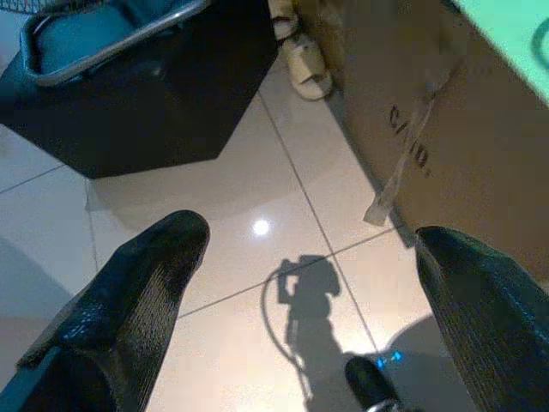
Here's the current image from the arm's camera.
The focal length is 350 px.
Q: Tell me the width of the slipper at pixel (310,76) in the real world. Roughly is fine.
A: Close to 0.09 m.
Q: How far from the camera would you say the slipper at pixel (310,76) is? Roughly is fine.
A: Its depth is about 0.86 m.
